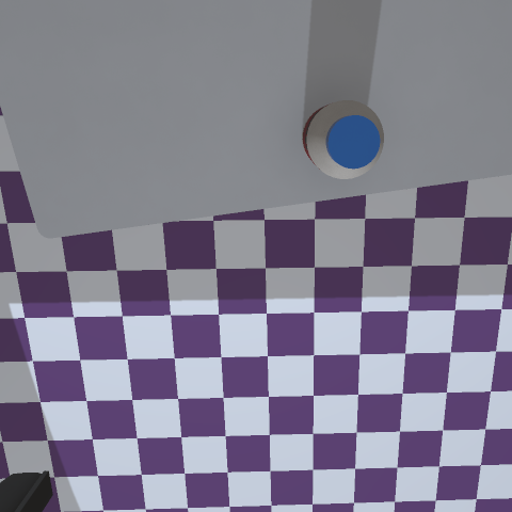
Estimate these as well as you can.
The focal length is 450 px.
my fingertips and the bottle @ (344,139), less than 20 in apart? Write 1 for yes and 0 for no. 1
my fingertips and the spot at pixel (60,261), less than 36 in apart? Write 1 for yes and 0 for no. 1
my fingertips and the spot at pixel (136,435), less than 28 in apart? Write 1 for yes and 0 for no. 1
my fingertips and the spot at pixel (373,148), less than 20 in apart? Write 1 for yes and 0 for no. 1
